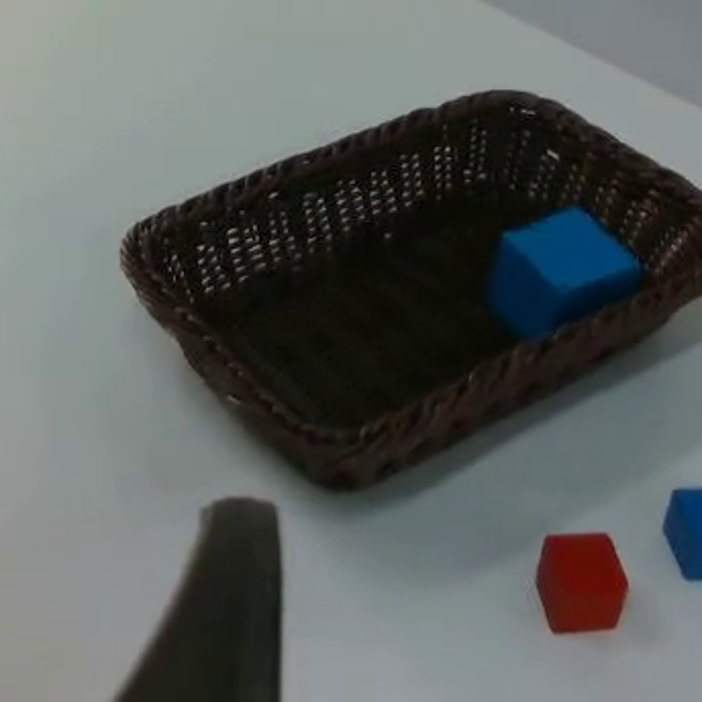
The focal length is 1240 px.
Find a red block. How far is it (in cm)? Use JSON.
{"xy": [582, 580], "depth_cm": 52.4}
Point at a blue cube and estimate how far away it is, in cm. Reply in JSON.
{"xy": [564, 268], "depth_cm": 62.2}
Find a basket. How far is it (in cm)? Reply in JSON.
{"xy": [319, 284], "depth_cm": 69.8}
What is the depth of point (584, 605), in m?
0.525
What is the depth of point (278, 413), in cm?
54.9
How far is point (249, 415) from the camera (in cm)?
56.8
